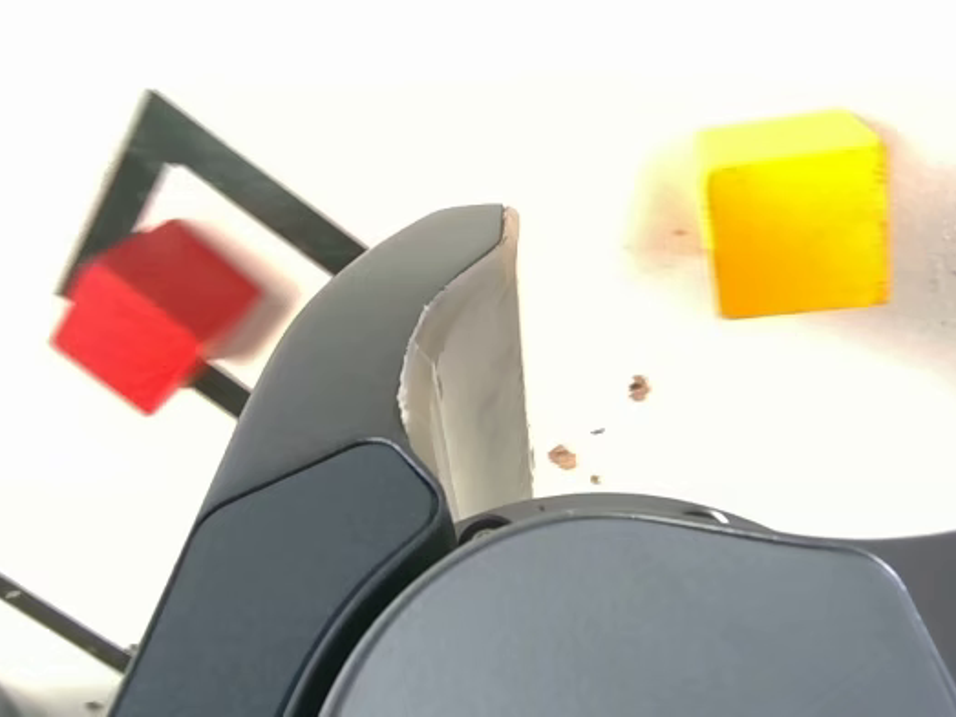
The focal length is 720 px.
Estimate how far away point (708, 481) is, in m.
0.246
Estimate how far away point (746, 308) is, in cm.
17.1
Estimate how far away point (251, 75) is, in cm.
21.6
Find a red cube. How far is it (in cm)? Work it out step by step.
Position in the image: (158, 297)
Endpoints: (95, 374), (204, 241)
Apparent span = √((204 − 95)² + (374 − 241)²) = 172 px
Real span ≈ 5.3 cm
Distance = focal length × real span / apparent span = 720 × 5.3 / 172 = 22.2 cm
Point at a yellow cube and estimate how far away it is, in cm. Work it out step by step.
Position in the image: (796, 185)
Endpoints: (703, 222), (887, 204)
Apparent span = √((887 − 703)² + (222 − 204)²) = 185 px
Real span ≈ 4.0 cm
Distance = focal length × real span / apparent span = 720 × 4.0 / 185 = 15.6 cm
